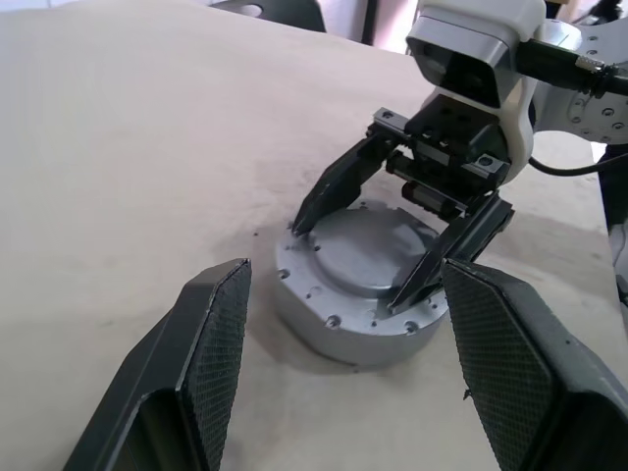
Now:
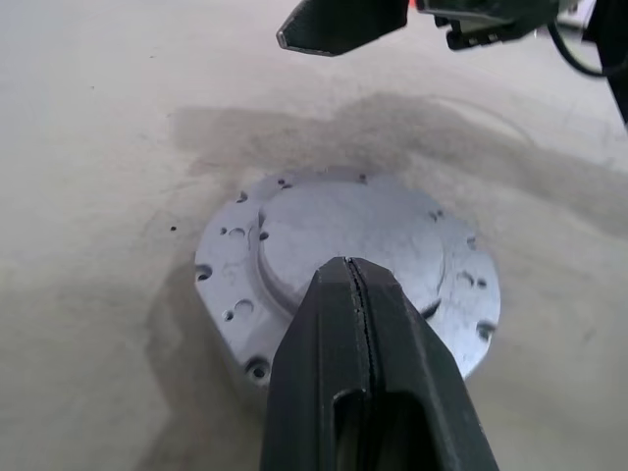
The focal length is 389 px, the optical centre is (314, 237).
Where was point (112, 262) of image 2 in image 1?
[219, 254]
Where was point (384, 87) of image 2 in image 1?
hidden
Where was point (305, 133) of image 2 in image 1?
hidden
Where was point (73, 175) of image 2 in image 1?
[185, 198]
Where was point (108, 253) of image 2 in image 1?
[216, 249]
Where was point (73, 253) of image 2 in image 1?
[193, 248]
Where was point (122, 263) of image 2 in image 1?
[225, 255]
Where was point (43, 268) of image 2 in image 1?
[177, 256]
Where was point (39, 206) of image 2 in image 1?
[167, 218]
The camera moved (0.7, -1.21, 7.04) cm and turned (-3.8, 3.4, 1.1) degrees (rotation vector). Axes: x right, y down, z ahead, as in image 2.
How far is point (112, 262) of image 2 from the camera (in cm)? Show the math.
Match in image 1: (219, 254)
Lens distortion: small
With the camera's turn undone = (219, 254) rotated by (3.8, -3.4, -1.1) degrees = (194, 230)
Parallax in x = 194 - 112 = 82 px
Pixels from centre = 194 - 314 = -120 px
Depth = (focal length * move right - pixels from centre * move ahead) / parallax = (389 * 0.7 - (-120) * 7.04) / 82 = (272.3 - (-844.8)) / 82 = 1117.1 / 82 = 13.6 cm
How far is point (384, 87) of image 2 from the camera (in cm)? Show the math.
Match in image 1: hidden, so can't triangulate
Estimated depth: about 25.4 cm
